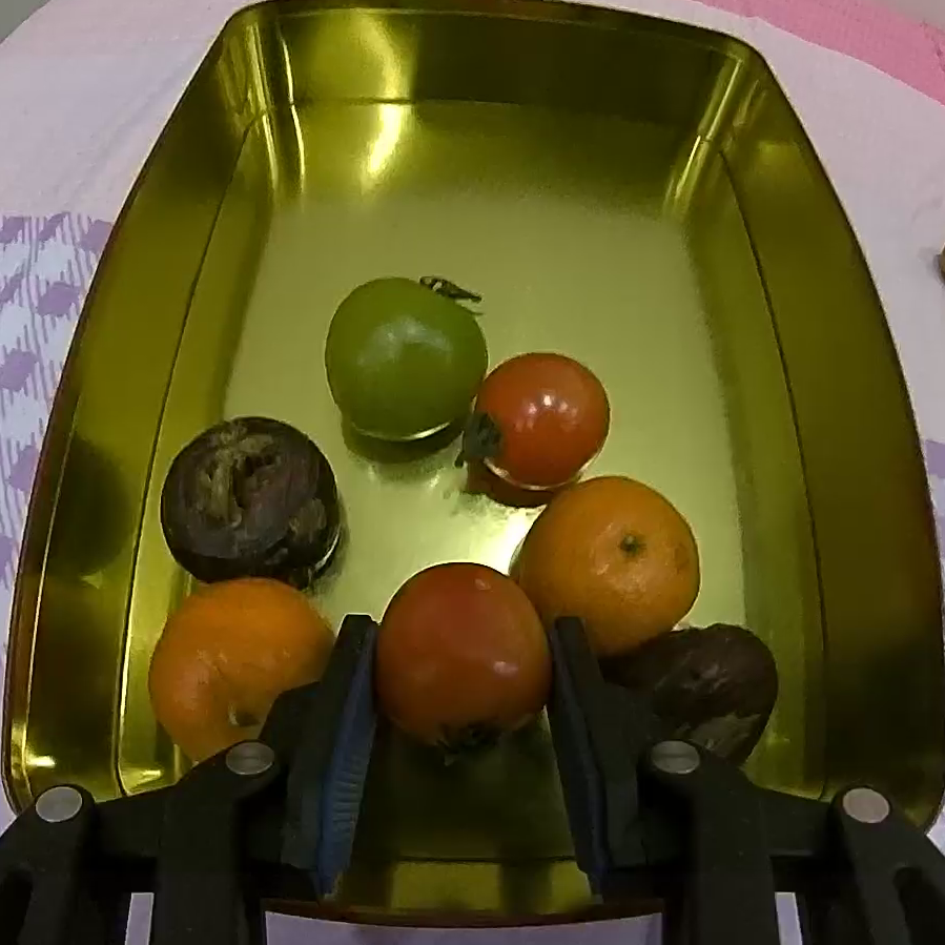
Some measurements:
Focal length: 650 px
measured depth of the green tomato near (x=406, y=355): 14 cm
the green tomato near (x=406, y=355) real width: 4 cm
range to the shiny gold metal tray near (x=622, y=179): 20 cm
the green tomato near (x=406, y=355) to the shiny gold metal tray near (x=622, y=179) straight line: 12 cm
